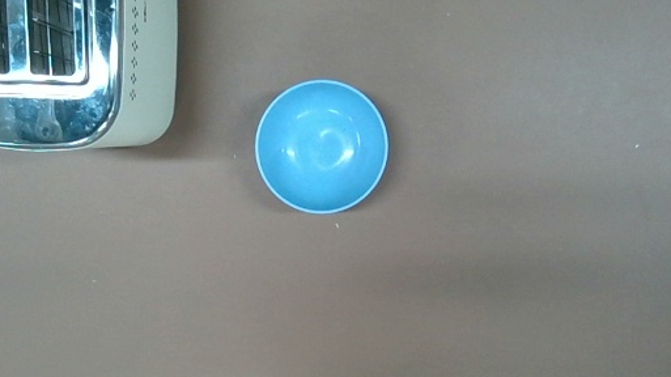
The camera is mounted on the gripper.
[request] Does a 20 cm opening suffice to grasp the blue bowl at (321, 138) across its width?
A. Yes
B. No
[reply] A
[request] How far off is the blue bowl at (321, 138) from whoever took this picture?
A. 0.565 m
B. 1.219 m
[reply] A
